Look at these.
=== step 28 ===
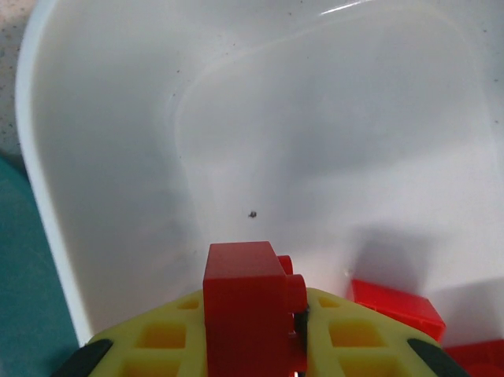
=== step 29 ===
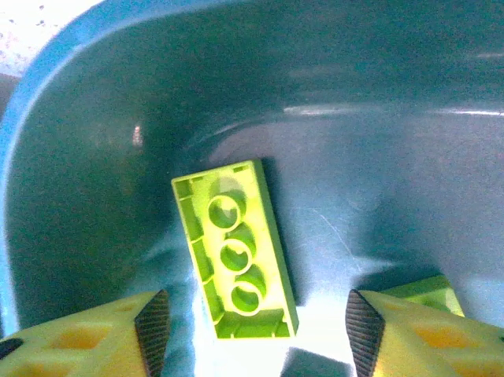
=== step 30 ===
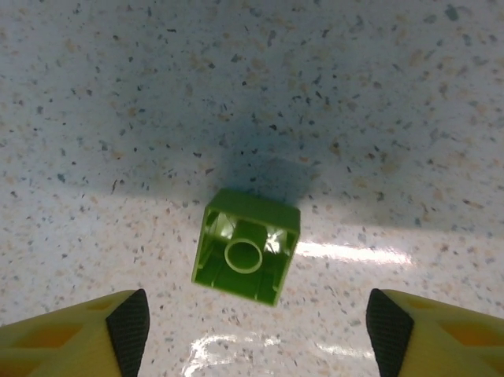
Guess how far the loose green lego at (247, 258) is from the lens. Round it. Approximately 11 centimeters.
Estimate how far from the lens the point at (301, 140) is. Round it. Approximately 11 centimeters.
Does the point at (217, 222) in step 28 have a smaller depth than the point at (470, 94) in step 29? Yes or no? No.
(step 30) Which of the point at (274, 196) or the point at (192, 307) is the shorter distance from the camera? The point at (274, 196).
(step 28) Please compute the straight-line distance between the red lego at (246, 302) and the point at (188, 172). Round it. Approximately 9 centimeters.
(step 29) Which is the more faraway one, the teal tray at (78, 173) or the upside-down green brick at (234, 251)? The upside-down green brick.
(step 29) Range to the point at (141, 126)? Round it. Approximately 9 centimeters.
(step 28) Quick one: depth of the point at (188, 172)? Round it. Approximately 14 centimeters.
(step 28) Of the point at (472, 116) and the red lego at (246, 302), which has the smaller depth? The red lego at (246, 302).
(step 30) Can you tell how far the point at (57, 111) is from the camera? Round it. Approximately 12 centimeters.
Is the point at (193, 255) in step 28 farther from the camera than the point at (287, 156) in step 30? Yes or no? Yes.
